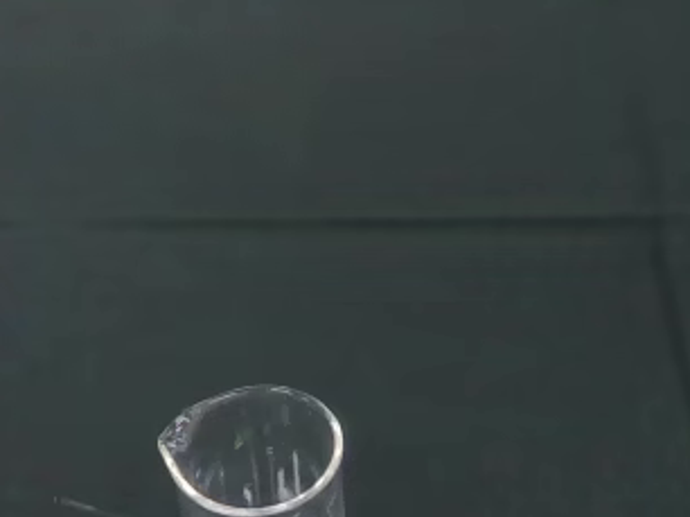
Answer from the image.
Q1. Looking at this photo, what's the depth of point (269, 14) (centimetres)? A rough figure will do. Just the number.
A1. 99

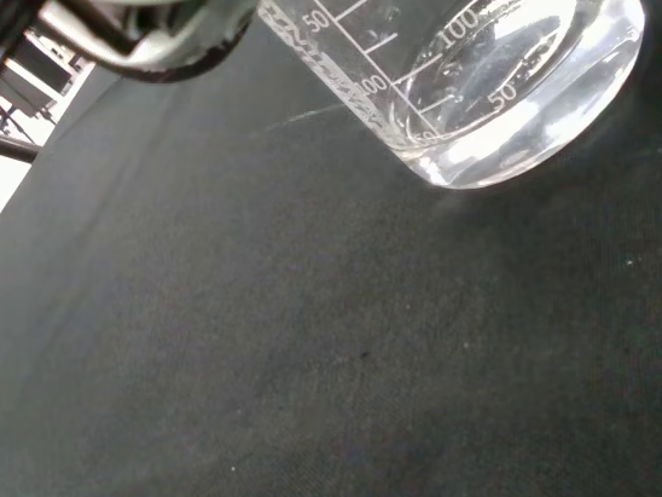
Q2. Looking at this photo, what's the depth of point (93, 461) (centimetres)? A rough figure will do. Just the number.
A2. 23

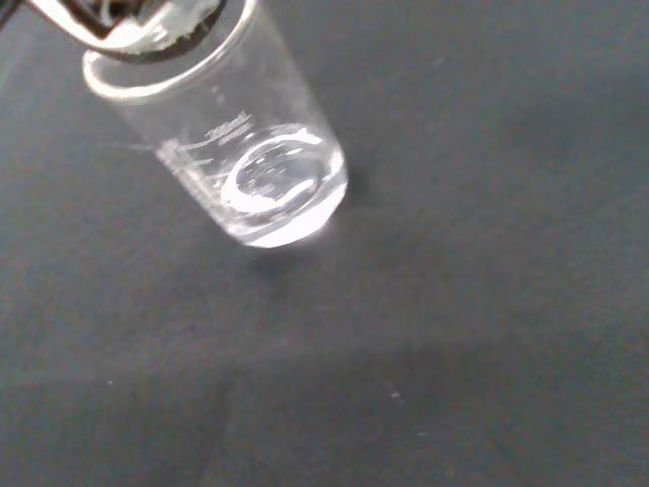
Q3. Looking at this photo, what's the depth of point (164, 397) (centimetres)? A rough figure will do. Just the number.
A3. 25

